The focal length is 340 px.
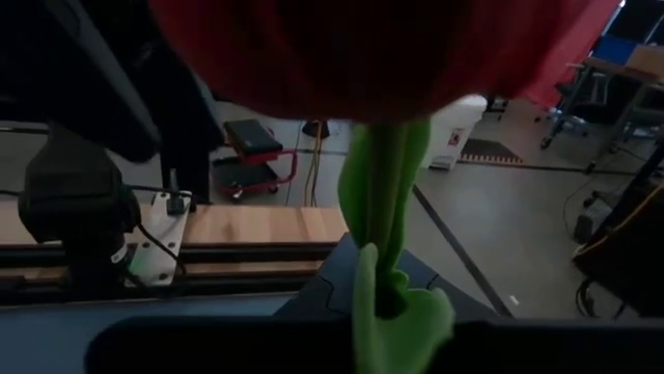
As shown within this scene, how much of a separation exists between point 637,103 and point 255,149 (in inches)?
131.75

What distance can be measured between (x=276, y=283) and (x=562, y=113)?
446.9 cm

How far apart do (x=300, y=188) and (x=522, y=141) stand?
2.900 meters

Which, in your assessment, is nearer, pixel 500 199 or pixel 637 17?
pixel 500 199

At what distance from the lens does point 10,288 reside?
0.354 m

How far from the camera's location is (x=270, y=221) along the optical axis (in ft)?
1.786

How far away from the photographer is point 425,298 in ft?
0.211

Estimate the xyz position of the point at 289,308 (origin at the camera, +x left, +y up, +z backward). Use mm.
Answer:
(9, -23, -64)

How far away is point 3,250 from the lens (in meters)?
0.391

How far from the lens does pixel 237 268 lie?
0.441m

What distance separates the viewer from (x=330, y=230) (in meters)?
0.550

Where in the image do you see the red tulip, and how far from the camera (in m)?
(384, 52), 0.059 m

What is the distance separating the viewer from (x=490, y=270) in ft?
6.120

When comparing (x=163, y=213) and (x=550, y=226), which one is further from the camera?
(x=550, y=226)

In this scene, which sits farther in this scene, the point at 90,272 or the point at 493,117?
the point at 493,117

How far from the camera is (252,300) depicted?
0.415 m

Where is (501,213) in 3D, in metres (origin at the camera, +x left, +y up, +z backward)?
(-1.195, -0.178, -2.404)

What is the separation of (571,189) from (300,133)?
2.421 metres
